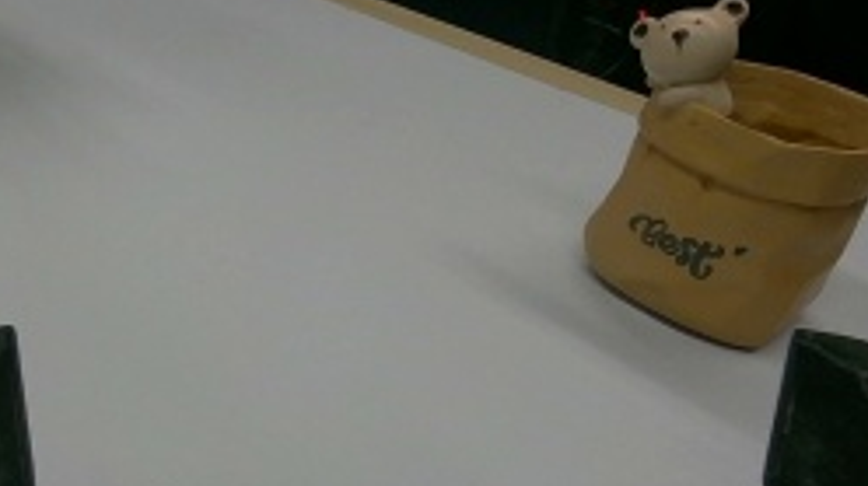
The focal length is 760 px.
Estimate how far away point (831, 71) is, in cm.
153.2
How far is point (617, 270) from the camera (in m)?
0.279
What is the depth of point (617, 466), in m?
0.217
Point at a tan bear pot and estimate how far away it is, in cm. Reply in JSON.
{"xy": [747, 194], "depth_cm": 23.4}
